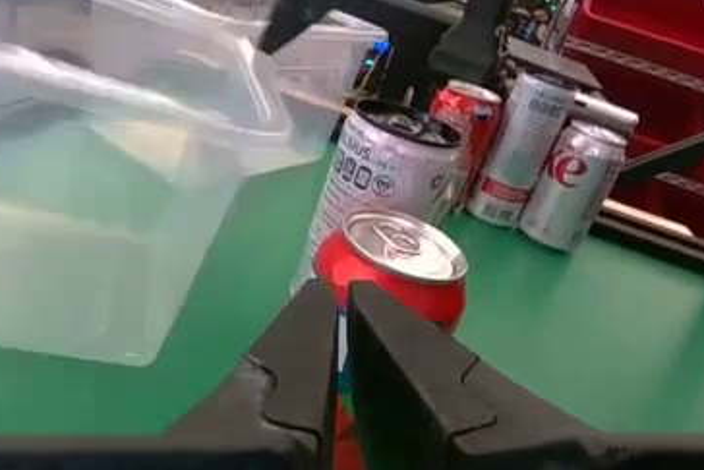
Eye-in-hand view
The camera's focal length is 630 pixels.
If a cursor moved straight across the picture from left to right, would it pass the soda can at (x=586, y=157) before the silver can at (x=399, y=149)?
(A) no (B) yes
A

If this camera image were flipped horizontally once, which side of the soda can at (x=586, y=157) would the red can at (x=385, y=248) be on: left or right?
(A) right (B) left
A

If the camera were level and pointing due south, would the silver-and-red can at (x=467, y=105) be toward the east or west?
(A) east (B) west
B

